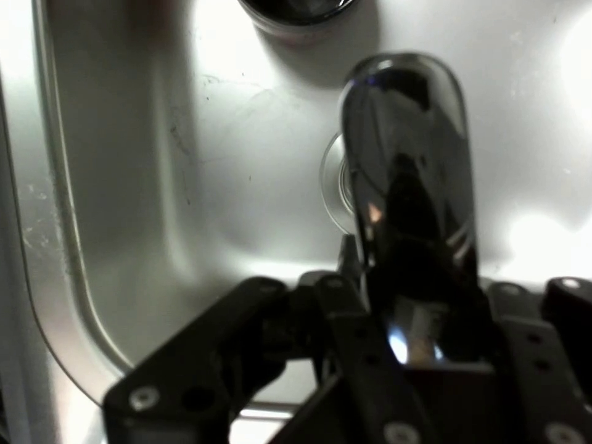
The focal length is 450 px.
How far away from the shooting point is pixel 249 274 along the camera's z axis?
1.368 feet

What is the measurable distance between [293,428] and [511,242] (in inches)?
15.30

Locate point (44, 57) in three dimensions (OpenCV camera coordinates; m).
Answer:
(-0.130, -0.085, 0.229)

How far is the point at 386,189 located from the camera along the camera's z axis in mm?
134

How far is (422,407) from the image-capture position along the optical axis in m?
0.076

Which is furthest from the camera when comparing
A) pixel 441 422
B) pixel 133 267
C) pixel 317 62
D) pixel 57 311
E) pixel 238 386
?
pixel 317 62

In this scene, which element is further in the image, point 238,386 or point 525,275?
point 525,275

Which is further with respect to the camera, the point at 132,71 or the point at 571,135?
the point at 571,135

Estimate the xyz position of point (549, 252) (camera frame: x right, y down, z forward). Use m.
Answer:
(0.228, 0.028, 0.417)

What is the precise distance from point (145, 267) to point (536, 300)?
0.282 meters

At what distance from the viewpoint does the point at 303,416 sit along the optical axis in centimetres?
8.3

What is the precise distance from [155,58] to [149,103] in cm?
3.7

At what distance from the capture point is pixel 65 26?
244mm

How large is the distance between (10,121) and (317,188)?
9.55 inches

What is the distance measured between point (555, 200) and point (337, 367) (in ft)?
1.275

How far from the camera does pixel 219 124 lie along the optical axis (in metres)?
0.387

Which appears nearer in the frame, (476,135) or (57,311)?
(57,311)

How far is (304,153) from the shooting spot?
0.397m

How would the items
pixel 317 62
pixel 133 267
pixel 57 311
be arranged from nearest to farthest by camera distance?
1. pixel 57 311
2. pixel 133 267
3. pixel 317 62

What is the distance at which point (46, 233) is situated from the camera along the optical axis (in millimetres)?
248

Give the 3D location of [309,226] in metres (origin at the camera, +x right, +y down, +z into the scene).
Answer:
(0.012, 0.004, 0.413)

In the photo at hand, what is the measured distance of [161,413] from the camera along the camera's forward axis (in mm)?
80

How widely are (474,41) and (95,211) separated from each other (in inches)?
12.57
